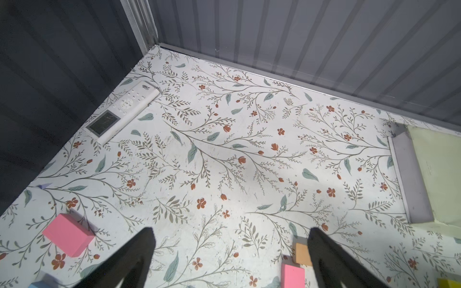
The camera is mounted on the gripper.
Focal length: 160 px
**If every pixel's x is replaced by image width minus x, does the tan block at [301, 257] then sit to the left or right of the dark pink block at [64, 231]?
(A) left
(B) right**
(A) left

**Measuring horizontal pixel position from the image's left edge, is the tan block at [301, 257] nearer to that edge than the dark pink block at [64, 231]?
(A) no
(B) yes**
(A) no

